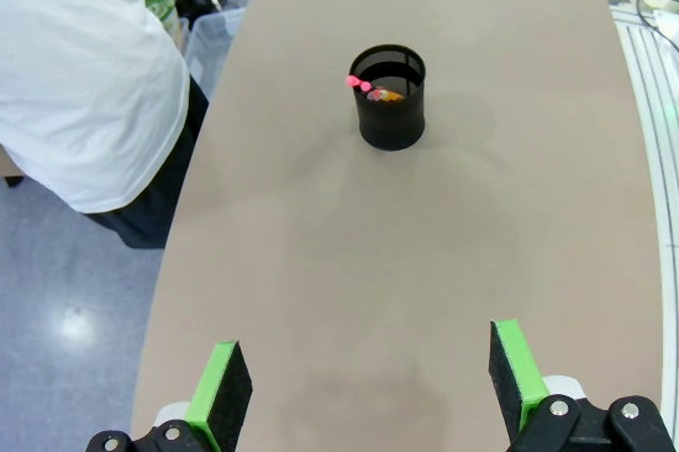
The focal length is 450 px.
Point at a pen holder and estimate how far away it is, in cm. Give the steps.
Pixel: (390, 125)
Edge pixels: (387, 45), (387, 150)
Size in the image = 150 - 45 = 105 px
Actual size ≈ 12.4 cm
Distance from the camera = focal length * actual size / size in the image = 450 * 12.4 / 105 = 53.1 cm
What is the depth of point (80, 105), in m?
0.522
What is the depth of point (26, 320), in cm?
152.5
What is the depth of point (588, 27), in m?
0.589
